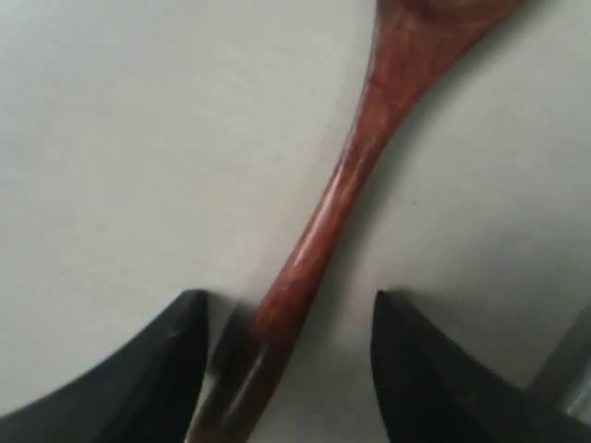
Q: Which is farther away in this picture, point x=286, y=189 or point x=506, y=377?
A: Point x=506, y=377
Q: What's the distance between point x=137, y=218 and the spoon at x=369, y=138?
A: Roughly 5.9 cm
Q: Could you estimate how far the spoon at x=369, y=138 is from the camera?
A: Roughly 10.4 cm
